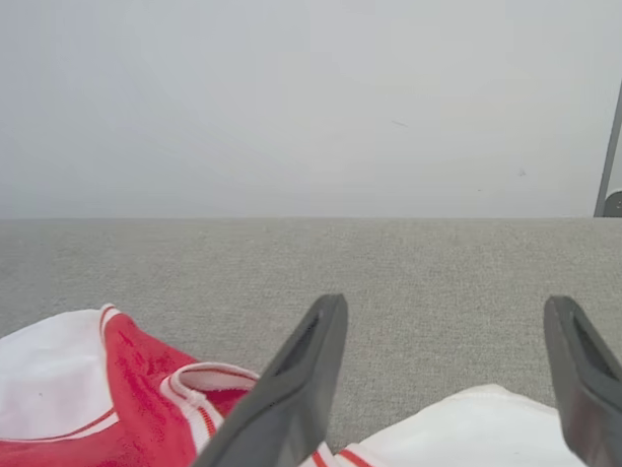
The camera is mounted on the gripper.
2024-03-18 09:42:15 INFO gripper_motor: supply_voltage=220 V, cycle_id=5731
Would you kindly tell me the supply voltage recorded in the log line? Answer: 220 V
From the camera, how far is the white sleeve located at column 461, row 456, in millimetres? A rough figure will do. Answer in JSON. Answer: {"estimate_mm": 217}
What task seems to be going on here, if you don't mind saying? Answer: Handling or folding a garment
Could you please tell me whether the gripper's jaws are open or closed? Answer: The gripper's jaws are open.
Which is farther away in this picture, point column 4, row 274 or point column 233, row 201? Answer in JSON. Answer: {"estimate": "point column 233, row 201"}
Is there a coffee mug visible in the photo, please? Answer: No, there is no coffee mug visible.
